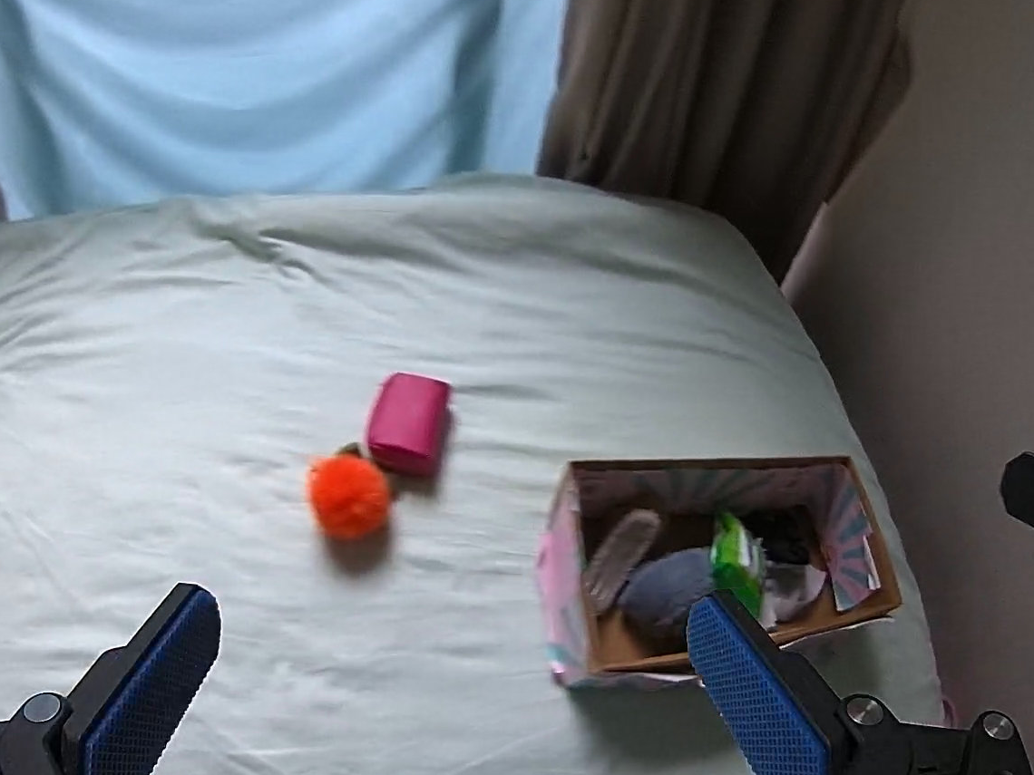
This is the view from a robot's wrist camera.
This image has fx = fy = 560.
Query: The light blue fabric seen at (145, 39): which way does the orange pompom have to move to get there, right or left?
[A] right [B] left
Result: [B] left
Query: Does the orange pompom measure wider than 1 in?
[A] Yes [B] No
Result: [A] Yes
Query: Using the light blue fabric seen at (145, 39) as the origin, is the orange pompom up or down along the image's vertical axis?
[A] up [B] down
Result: [B] down
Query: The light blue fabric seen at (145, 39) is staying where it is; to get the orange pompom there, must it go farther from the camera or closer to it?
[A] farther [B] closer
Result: [A] farther
